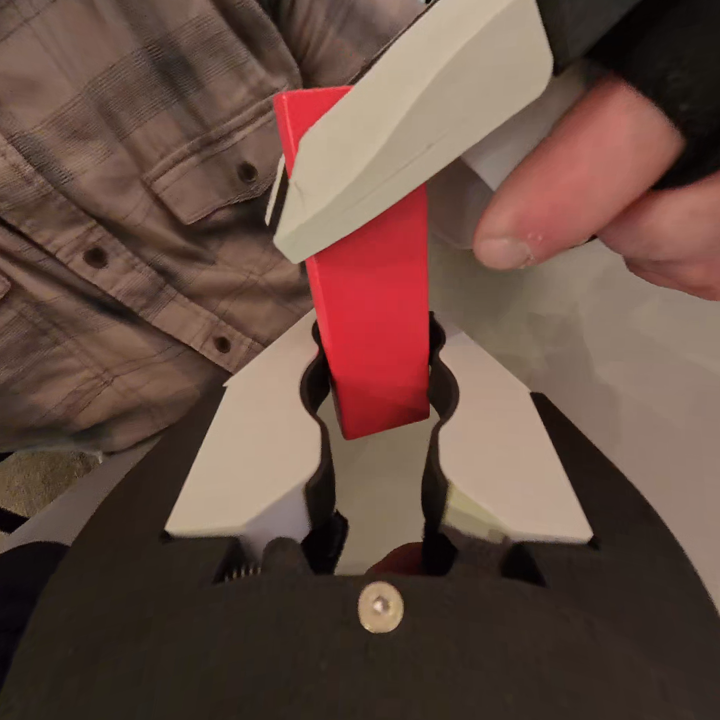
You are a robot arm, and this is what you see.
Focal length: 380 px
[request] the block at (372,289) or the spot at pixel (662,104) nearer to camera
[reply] The spot at pixel (662,104)
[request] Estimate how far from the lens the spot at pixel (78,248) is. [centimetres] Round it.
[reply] 23cm
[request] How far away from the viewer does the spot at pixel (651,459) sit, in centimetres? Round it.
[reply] 21cm
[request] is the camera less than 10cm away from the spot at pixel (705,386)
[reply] Nope
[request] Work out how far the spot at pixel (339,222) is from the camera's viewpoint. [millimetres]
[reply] 74mm
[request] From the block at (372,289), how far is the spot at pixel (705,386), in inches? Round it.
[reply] 10in
